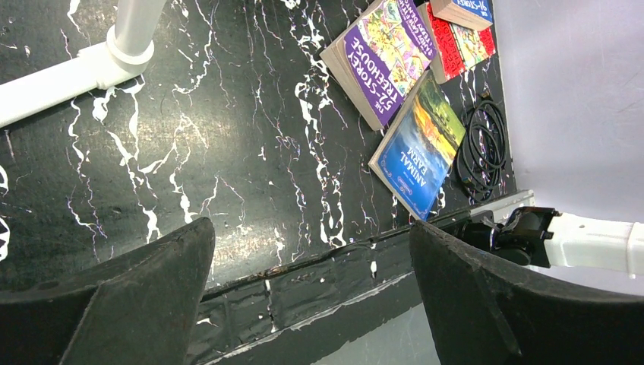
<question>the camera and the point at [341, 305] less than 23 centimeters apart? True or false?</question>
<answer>false</answer>
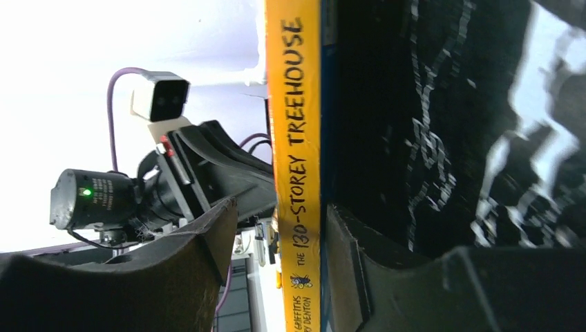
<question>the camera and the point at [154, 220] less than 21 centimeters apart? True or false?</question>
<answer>false</answer>
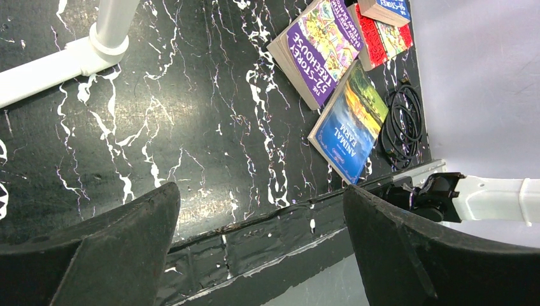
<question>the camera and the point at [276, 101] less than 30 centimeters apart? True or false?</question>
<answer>false</answer>
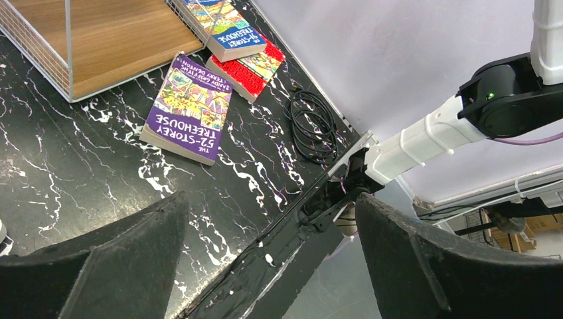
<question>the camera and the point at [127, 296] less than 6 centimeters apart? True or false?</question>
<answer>false</answer>
